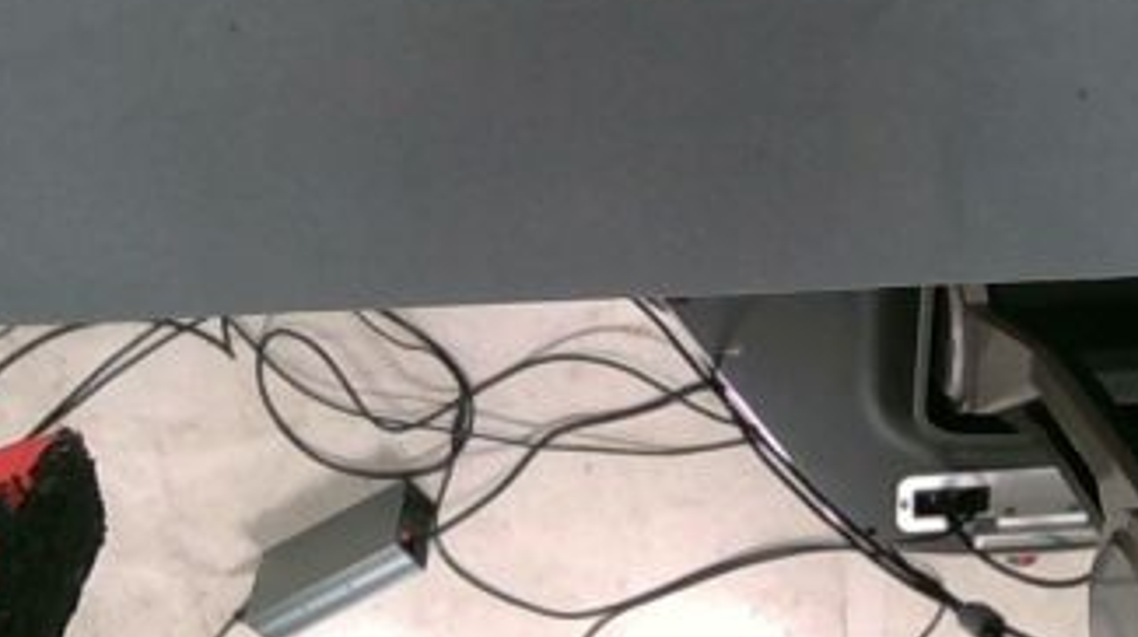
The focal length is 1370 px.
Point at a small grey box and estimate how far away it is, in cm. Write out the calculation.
Position in the image: (372, 540)
Edge pixels: (243, 609), (431, 515)
Apparent size = sqrt((431 - 243)^2 + (609 - 515)^2) = 210 px
Physical size ≈ 21.9 cm
Distance from the camera = focal length * physical size / apparent size = 1370 * 21.9 / 210 = 142.9 cm
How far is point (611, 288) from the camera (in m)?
0.275
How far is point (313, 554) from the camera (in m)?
1.398
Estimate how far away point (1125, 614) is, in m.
0.592
